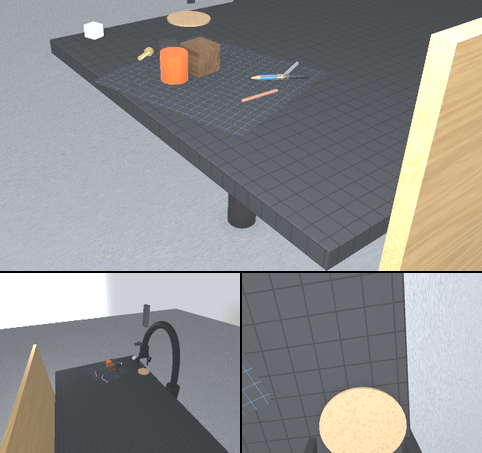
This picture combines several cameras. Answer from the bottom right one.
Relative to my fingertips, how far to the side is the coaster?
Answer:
right 0.6 centimeters
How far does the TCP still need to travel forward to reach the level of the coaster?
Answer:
4.4 centimeters
